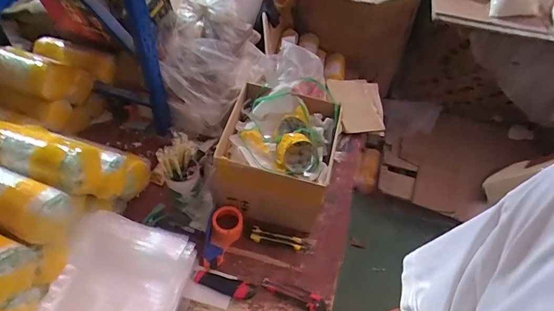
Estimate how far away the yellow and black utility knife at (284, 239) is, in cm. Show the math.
Edges: (249, 232), (310, 248)
Actual size parallel to the image plane ≈ 15.7 cm
Apparent size = √((310 − 249)² + (248 − 232)²) = 63 px
Focal length ≈ 380 px
Depth = focal length × actual size / apparent size = 380 × 15.7 / 63 = 94.7 cm
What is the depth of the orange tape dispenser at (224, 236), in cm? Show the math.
Edges: (230, 205), (214, 269)
Actual size parallel to the image plane ≈ 15.8 cm
Apparent size = √((230 − 214)² + (269 − 205)²) = 66 px
Depth = focal length × actual size / apparent size = 380 × 15.8 / 66 = 91.0 cm
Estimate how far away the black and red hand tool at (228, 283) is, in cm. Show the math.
Edges: (194, 274), (254, 294)
Actual size parallel to the image plane ≈ 14.5 cm
Apparent size = √((254 − 194)² + (294 − 274)²) = 63 px
Depth = focal length × actual size / apparent size = 380 × 14.5 / 63 = 87.5 cm
